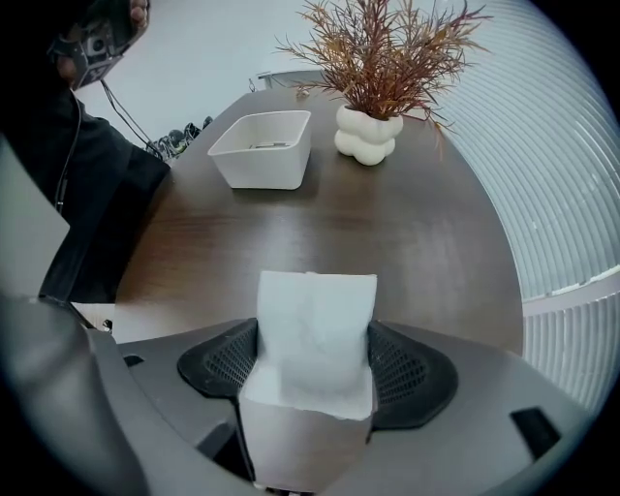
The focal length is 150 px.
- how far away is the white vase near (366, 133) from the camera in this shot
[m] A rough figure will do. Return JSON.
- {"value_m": 0.18}
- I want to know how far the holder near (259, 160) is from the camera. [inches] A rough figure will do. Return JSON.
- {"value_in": 7}
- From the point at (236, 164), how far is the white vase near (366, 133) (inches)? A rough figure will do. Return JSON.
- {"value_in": 8}
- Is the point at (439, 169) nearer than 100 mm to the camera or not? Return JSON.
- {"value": false}
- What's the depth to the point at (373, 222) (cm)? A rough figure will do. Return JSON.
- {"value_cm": 19}
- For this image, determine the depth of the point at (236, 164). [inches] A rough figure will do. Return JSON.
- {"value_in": 7}
